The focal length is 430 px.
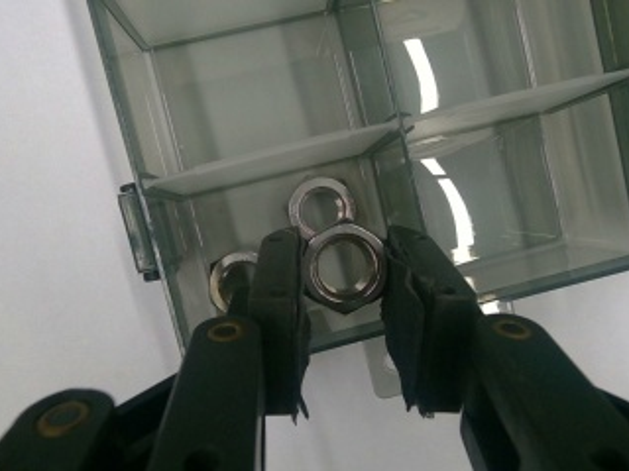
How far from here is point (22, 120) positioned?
0.134 metres

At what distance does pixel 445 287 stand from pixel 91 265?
11.6 centimetres

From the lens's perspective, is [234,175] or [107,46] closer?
[107,46]

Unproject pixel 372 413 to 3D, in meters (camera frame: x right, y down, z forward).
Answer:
(0.020, 0.063, 0.150)

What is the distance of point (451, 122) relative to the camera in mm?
120

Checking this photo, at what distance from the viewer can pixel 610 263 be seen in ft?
0.374

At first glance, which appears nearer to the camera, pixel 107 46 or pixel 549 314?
pixel 107 46

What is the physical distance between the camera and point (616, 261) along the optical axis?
0.374 ft

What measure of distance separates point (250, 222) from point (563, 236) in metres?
0.110

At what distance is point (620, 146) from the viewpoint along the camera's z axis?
12.2 centimetres

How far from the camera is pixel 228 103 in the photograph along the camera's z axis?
13.9 cm

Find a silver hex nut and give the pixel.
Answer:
(315, 277)

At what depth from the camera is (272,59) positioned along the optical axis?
13.9 cm

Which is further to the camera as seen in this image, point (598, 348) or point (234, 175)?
point (598, 348)

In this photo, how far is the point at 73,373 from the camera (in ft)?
0.459

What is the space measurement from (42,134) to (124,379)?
0.278ft

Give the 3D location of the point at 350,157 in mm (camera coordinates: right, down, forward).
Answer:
(12, -25, 140)

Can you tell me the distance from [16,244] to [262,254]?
0.097 metres
